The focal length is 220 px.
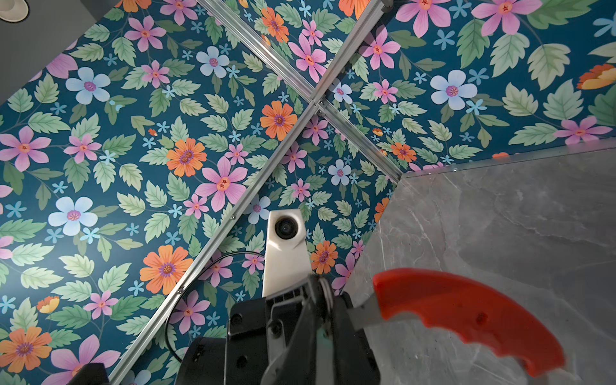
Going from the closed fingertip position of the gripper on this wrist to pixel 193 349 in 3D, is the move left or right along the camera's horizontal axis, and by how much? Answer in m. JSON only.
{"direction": "left", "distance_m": 0.110}

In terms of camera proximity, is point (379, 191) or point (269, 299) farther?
point (379, 191)

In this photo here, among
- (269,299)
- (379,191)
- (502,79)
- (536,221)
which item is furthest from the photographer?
(379,191)

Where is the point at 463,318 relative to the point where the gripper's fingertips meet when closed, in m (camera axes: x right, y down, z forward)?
(0.070, 0.010, 0.012)

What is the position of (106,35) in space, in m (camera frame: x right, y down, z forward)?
(-0.565, -0.366, 0.561)

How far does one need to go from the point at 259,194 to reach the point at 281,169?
0.335ft

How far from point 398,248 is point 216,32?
791 mm

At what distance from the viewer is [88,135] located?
0.542m

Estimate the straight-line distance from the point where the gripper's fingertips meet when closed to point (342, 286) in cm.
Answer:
70.6

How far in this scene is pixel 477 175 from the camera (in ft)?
1.637

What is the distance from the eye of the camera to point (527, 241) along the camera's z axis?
341 millimetres

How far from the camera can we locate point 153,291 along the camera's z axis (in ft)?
1.847

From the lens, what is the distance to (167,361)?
1.857 ft

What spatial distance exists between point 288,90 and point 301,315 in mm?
733

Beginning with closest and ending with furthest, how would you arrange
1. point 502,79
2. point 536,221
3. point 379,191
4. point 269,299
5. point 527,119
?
point 269,299, point 536,221, point 502,79, point 527,119, point 379,191

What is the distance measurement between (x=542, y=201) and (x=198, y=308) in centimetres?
80.2

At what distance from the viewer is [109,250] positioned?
0.540 meters

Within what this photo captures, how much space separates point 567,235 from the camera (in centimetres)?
30.6

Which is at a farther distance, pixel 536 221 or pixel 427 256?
pixel 427 256

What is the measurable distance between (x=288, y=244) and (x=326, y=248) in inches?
21.73

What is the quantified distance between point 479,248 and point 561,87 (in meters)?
0.274

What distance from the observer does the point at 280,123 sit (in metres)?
0.705

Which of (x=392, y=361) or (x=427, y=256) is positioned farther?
(x=427, y=256)

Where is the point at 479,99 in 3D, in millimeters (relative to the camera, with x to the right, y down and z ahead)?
(308, -160, 427)

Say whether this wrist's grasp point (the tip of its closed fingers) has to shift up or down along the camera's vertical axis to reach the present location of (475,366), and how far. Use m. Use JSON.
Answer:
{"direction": "down", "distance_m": 0.189}

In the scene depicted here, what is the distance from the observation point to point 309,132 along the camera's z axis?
2.414ft

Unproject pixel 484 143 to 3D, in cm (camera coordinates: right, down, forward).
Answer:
(37.0, -9.1, 49.7)
